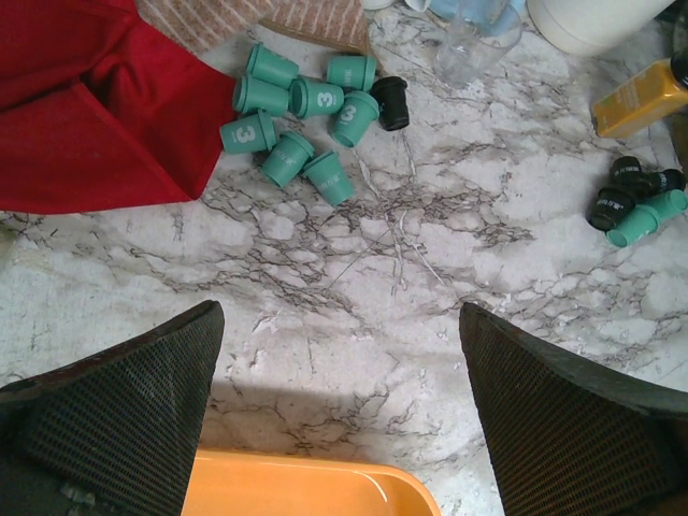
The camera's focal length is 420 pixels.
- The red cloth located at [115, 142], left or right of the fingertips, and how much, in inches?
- Estimate: 6.2 in left.
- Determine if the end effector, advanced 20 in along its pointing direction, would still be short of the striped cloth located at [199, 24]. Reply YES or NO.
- NO
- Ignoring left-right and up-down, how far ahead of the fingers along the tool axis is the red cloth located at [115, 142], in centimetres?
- Roughly 17.6 cm ahead of the tips.
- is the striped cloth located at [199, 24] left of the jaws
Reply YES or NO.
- YES
